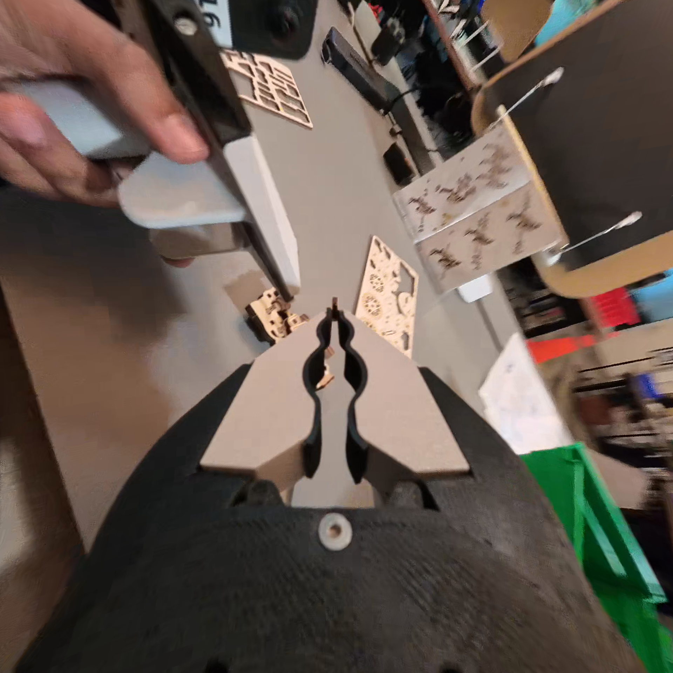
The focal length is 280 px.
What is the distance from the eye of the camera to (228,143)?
11.0cm

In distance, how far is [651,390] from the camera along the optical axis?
3.354 meters

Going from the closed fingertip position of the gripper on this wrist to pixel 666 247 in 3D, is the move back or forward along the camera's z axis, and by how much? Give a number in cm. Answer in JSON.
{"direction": "forward", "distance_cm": 20.0}

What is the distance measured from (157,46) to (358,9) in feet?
2.754

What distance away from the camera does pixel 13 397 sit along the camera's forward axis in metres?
0.132

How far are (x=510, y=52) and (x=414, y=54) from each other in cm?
87.3

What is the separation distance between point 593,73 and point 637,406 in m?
4.661

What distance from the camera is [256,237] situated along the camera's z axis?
5.63 inches

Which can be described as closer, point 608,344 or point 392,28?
point 392,28

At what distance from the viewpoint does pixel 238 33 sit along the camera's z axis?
0.159 meters

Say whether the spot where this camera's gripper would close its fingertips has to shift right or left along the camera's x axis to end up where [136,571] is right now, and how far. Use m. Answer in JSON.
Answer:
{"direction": "left", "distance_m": 0.032}

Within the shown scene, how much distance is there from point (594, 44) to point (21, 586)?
701 mm

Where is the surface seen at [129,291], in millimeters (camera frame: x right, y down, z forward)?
(-126, -27, 171)

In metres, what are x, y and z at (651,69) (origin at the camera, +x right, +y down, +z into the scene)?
(0.385, -0.327, 0.346)

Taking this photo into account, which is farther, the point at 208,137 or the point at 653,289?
the point at 653,289

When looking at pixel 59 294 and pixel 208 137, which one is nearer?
pixel 208 137

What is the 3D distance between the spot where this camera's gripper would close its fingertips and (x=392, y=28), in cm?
76.2

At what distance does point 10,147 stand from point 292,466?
159 millimetres

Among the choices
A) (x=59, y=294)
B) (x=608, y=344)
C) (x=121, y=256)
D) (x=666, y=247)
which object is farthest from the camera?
(x=608, y=344)

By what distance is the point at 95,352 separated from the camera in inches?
5.98

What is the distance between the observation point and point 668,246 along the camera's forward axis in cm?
35.2

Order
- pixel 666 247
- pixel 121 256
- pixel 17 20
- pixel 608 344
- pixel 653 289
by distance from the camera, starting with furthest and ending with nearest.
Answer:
pixel 608 344 > pixel 653 289 > pixel 666 247 > pixel 121 256 > pixel 17 20

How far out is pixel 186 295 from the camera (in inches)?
7.59

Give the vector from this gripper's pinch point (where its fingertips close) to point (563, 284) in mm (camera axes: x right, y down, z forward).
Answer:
(317, -59, 241)

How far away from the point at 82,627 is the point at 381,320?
0.300 metres

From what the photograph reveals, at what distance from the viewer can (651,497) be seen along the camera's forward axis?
1875 mm

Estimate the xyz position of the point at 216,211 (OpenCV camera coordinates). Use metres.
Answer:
(-0.050, -0.052, 0.118)
